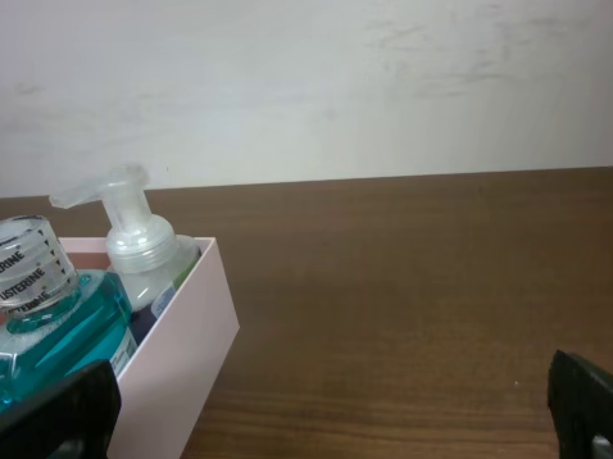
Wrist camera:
Operator: In the direction the gripper is pointing, how far off is the blue mouthwash bottle near column 45, row 326?
(A) 1.6 centimeters (B) 15.6 centimeters (C) 3.5 centimeters (D) 7.4 centimeters
Robot: D
Operator: Is the gripper to the left of the blue mouthwash bottle near column 45, row 326 in the image?
(A) No (B) Yes
Robot: A
